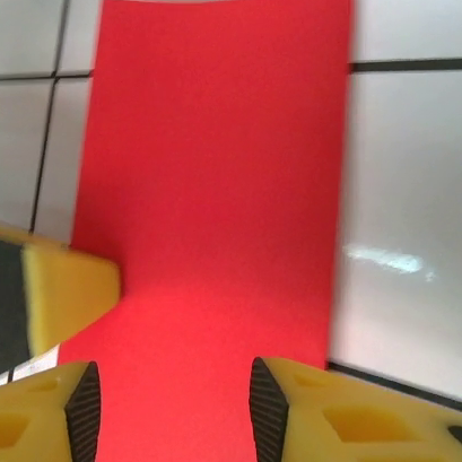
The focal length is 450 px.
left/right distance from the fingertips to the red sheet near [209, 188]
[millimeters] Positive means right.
+15
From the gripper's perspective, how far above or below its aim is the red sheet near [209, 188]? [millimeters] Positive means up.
+5
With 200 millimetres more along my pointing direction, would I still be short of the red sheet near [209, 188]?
No
